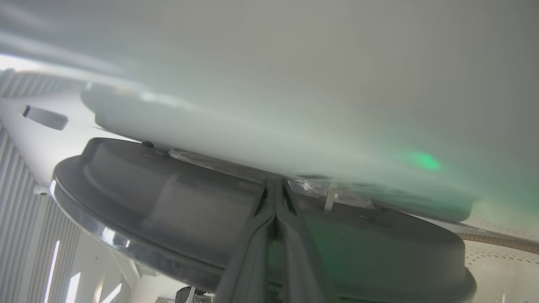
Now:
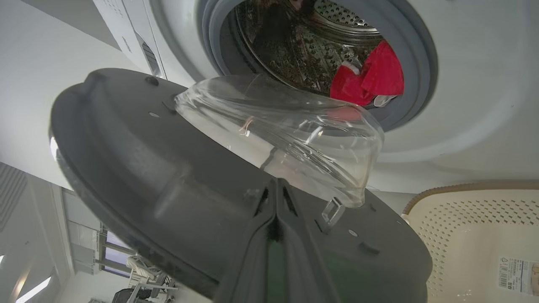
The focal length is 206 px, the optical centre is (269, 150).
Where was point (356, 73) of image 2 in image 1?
hidden
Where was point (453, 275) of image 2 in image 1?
out of view
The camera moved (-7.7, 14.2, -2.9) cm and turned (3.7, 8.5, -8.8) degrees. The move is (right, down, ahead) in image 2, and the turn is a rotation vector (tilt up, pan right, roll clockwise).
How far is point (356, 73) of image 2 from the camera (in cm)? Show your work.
Match in image 1: hidden, so can't triangulate
Depth ≈ 42.5 cm
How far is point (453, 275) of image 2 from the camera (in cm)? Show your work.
Match in image 1: out of view, so can't triangulate
Depth ≈ 41.0 cm
